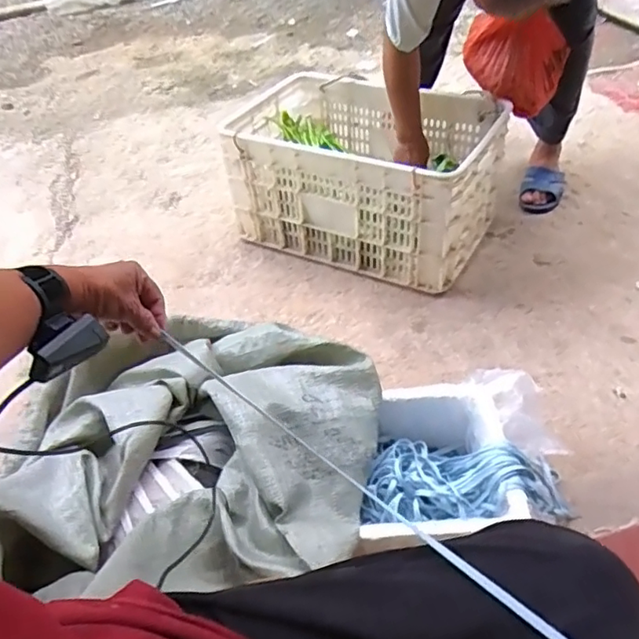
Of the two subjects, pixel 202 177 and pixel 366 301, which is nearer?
pixel 366 301

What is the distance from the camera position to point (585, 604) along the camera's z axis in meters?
0.37

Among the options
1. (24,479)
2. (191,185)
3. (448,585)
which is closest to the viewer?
(448,585)

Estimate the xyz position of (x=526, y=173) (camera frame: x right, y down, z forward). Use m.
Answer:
(0.546, -0.386, 1.524)

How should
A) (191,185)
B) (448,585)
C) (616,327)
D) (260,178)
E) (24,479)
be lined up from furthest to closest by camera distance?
(191,185), (260,178), (616,327), (24,479), (448,585)

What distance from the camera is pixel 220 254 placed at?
5.144 ft

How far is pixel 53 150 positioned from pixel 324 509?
189.6cm

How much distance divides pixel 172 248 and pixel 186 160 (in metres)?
0.52

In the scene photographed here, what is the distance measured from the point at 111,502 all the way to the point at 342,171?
79.0 centimetres

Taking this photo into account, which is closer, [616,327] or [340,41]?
[616,327]

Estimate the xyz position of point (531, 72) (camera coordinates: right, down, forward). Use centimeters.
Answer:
(46.9, -54.7, 128.1)

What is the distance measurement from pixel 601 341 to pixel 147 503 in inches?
35.63

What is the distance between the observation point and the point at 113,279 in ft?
1.91

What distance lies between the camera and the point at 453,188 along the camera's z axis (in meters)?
1.12

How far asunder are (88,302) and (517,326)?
35.94 inches

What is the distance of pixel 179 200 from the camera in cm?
178.1

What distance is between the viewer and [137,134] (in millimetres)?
2234

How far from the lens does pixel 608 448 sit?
38.15 inches

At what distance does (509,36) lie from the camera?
1247 millimetres

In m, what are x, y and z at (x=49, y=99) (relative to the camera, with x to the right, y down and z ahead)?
(-1.135, -0.924, 2.424)

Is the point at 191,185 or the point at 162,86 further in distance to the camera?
the point at 162,86

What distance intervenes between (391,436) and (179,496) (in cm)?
34.3

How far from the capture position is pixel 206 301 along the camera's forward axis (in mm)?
1385
